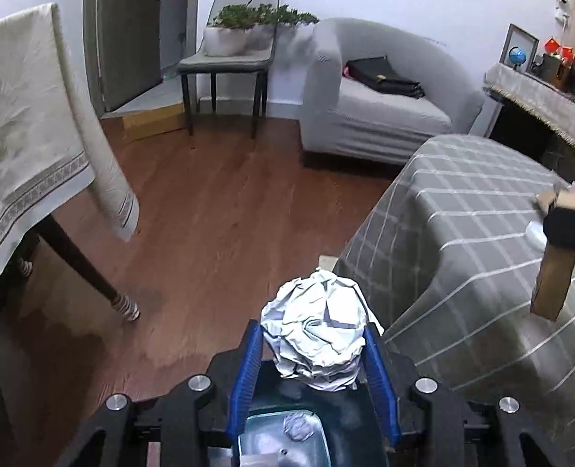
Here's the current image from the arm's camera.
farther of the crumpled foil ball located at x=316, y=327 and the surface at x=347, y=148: The surface at x=347, y=148
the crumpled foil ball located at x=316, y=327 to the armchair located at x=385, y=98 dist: 113.9 centimetres
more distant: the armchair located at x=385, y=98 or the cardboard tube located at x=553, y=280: The armchair
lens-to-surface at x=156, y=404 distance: 6.9 centimetres
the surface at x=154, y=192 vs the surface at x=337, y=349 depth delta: 96.9 centimetres
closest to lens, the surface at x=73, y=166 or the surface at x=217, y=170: The surface at x=73, y=166
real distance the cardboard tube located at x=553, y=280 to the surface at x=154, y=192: 119.6 centimetres
